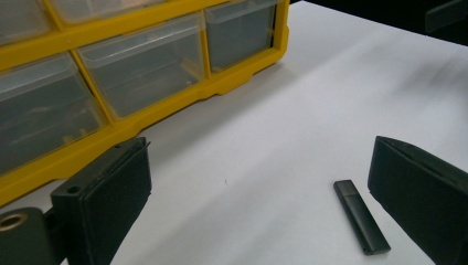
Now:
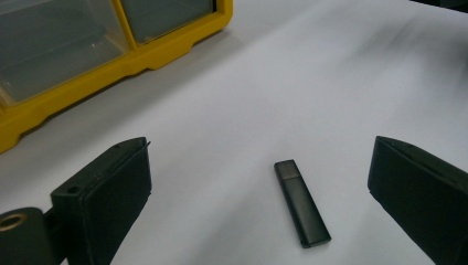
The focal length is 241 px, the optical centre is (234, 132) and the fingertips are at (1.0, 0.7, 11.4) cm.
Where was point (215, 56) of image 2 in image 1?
[272, 86]
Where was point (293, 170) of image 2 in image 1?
[351, 189]
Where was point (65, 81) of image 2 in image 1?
[155, 101]
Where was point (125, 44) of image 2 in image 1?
[202, 73]
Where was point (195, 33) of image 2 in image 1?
[256, 65]
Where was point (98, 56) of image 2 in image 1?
[179, 83]
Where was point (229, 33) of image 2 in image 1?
[281, 66]
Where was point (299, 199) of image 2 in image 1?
[359, 213]
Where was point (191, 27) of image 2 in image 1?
[252, 60]
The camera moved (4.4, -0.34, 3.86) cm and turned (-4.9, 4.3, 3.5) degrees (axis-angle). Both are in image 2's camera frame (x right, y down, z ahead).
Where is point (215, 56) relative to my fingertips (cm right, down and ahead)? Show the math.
Same point in image 1: (272, 86)
Lens distortion: small
Without the rotation = (272, 86) rotated by (4.9, -4.3, -3.5) degrees = (251, 63)
Disparity in x = 251 - 215 = 36 px
Pixels from centre = 251 - 234 = 17 px
Depth = (focal length * move right - pixels from centre * move ahead) / disparity = (241 * 4.4 - 17 * 3.86) / 36 = (1060.4 - 65.62) / 36 = 994.78 / 36 = 27.6 cm
Right of the camera = (x - centre x) * depth / focal length = (215 - 234) * 27.6 / 241 = -2.2 cm
Down from the camera = (y - centre y) * depth / focal length = (56 - 132) * 27.6 / 241 = -8.7 cm
From the fingertips = (right, down, depth) - fingertips = (-2.2, -8.7, 27.6) - (1.0, 0.7, 11.4) = (-3.2, -9.4, 16.2) cm
If I closed now, would that point be between the fingertips? no
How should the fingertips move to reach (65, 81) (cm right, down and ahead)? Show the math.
Same point in image 1: (155, 101)
Lens distortion: small
Without the rotation = (155, 101) rotated by (4.9, -4.3, -3.5) degrees = (131, 84)
Disparity in x = 131 - 65 = 66 px
Pixels from centre = 131 - 234 = -103 px
Depth = (focal length * move right - pixels from centre * move ahead) / disparity = (241 * 4.4 - (-103) * 3.86) / 66 = (1060.4 - (-397.58)) / 66 = 1457.98 / 66 = 22.1 cm
Right of the camera ~ -15.7 cm
Down from the camera ~ -4.8 cm
From the fingertips = (right, down, depth) - fingertips = (-15.7, -4.8, 22.1) - (1.0, 0.7, 11.4) = (-16.7, -5.5, 10.7) cm
If I closed now, would that point be between the fingertips? no
